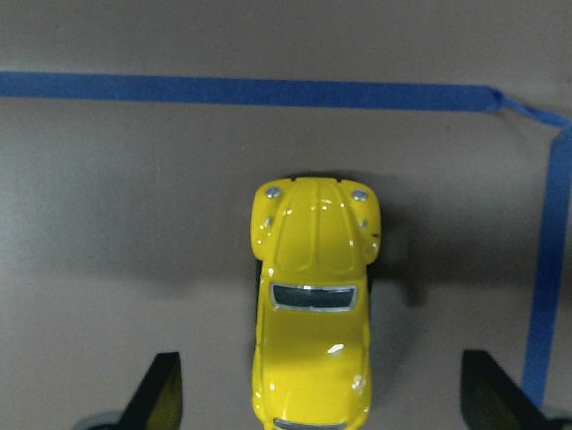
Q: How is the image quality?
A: The image is somewhat dim and a little soft, with shadows on the surface.
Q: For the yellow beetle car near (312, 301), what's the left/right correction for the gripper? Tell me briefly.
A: Looks like 0.4 centimeters to the left.
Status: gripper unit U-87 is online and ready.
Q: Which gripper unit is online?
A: Gripper unit U-87 is online.
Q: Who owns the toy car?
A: Can't tell from the photo
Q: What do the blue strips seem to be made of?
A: Adhesive tape
